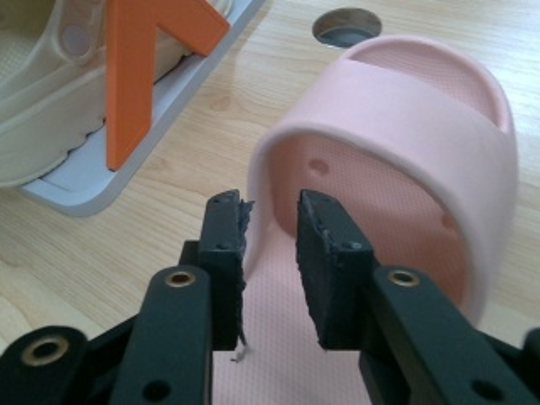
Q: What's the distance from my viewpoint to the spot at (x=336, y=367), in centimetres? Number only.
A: 15.4
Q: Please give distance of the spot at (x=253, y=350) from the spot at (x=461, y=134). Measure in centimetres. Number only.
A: 11.6
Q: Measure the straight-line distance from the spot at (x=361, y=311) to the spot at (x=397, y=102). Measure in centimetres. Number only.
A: 7.3
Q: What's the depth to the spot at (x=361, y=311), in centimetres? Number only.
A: 7.8
